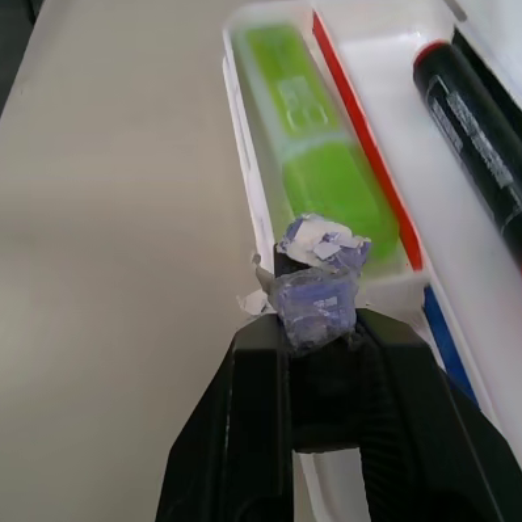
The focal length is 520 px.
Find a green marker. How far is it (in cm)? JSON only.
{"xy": [329, 180], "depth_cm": 14.9}
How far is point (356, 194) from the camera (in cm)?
14.6
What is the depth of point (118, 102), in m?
0.21
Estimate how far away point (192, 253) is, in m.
0.16
